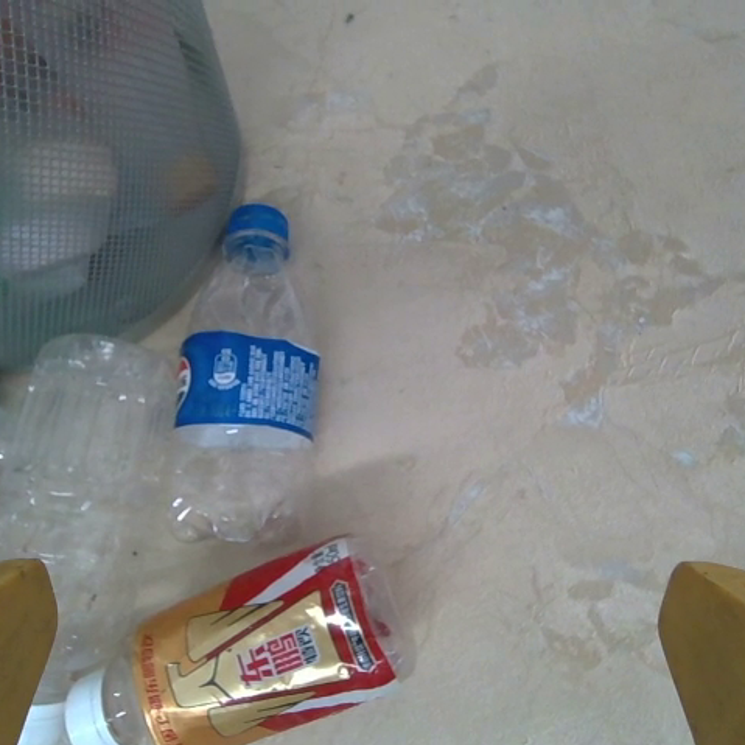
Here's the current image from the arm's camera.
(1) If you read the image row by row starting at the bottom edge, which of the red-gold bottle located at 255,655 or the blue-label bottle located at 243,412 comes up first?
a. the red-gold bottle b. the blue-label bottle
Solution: a. the red-gold bottle
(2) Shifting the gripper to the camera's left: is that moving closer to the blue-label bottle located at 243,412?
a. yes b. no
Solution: a. yes
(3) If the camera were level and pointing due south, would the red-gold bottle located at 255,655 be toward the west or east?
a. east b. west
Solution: a. east
